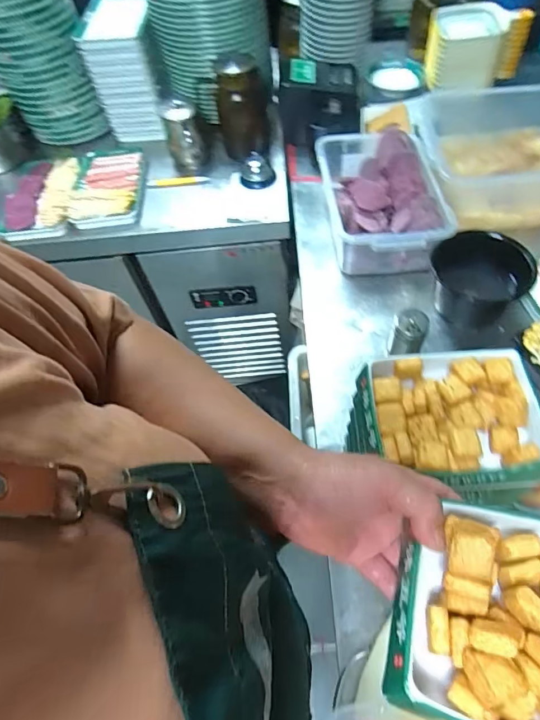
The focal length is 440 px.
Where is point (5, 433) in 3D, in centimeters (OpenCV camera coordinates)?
(-10.2, 3.0, 18.3)

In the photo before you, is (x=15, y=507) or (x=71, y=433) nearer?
(x=15, y=507)

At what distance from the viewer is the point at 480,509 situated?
282mm

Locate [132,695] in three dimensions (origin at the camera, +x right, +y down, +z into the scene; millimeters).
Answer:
(-53, 136, 178)

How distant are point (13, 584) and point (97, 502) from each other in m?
0.042

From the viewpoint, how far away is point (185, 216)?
935mm

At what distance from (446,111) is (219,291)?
69.1 cm

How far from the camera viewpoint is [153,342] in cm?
36.0

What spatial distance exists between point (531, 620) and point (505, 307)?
554 millimetres

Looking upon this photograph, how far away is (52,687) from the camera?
0.163 m

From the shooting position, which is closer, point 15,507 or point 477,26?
point 15,507

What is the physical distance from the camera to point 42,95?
104.6 centimetres

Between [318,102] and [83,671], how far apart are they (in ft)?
3.526

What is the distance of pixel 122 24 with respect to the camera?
3.429 feet

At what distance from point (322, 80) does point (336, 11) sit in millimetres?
412

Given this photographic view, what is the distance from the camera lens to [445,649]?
24.3 centimetres

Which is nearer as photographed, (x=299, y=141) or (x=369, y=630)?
(x=369, y=630)

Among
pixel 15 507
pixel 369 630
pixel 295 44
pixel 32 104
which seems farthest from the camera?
pixel 295 44

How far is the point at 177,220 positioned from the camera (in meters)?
0.928

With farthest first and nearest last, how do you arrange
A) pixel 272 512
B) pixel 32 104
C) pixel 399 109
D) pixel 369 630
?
pixel 32 104, pixel 399 109, pixel 369 630, pixel 272 512

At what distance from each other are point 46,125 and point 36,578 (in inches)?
46.75

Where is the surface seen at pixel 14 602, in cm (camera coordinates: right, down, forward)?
(-8.7, 8.5, 16.0)

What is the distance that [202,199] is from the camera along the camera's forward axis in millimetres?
970
